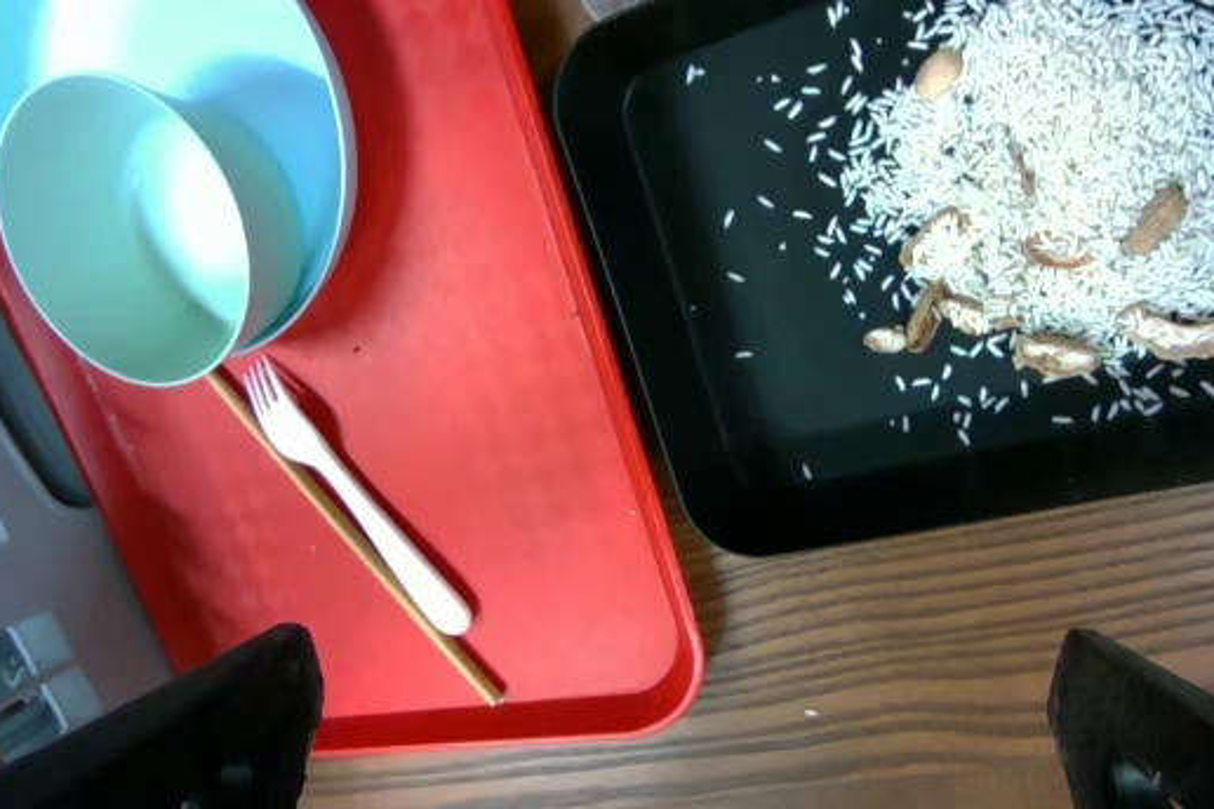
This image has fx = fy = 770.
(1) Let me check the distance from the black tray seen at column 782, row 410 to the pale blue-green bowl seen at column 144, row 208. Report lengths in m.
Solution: roughly 0.296 meters
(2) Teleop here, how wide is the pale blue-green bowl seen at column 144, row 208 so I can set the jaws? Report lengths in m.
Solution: 0.119 meters wide.
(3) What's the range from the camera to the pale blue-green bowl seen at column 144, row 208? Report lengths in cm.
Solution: 33.8 centimeters or so.
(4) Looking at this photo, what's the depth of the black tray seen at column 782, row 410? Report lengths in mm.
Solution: Roughly 295 millimeters from the viewpoint.
